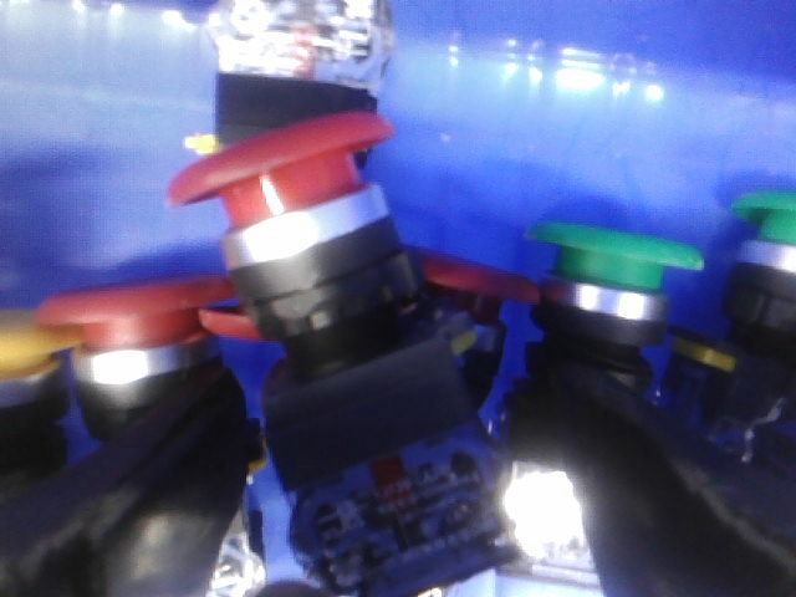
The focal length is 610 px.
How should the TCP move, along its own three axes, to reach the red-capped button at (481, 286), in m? right by 0.017m, up by 0.028m, forward by 0.013m
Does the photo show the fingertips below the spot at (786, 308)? yes
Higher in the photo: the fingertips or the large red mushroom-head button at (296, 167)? the large red mushroom-head button at (296, 167)
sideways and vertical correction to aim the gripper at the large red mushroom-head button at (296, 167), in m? left by 0.015m, up by 0.054m
